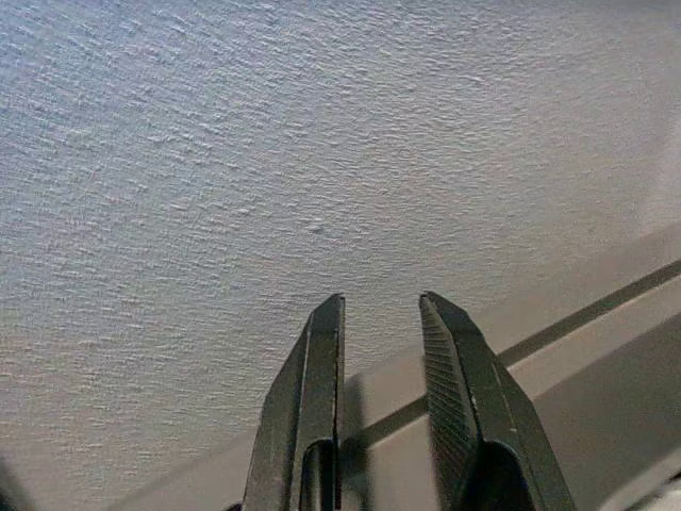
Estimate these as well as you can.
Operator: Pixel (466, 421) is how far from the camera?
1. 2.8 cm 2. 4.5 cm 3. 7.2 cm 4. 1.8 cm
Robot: 3
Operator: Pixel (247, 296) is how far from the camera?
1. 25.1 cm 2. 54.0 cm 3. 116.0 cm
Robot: 1
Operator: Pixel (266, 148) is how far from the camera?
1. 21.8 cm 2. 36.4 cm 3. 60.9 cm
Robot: 1
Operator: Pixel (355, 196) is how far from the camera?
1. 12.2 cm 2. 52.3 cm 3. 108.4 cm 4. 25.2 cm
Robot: 4
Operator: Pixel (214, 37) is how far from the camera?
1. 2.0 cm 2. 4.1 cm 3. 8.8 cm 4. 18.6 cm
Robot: 4
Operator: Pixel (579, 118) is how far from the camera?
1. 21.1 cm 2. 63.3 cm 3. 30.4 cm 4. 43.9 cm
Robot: 3
